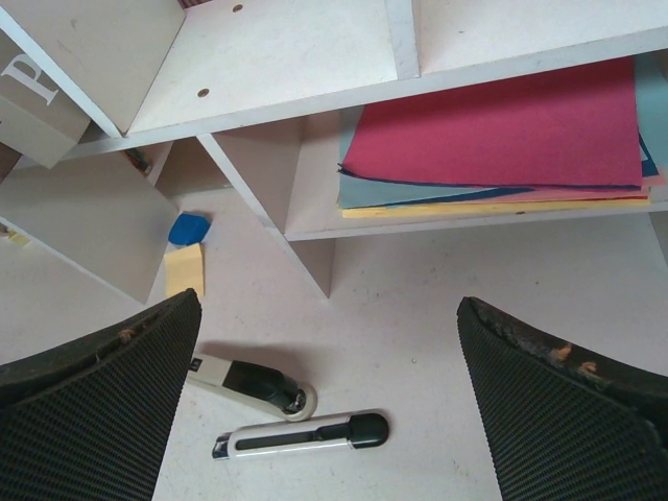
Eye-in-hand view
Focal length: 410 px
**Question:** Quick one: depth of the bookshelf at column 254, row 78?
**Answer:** 248 millimeters.

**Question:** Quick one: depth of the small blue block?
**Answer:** 540 millimeters.

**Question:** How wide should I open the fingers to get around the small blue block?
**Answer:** 45 millimeters.

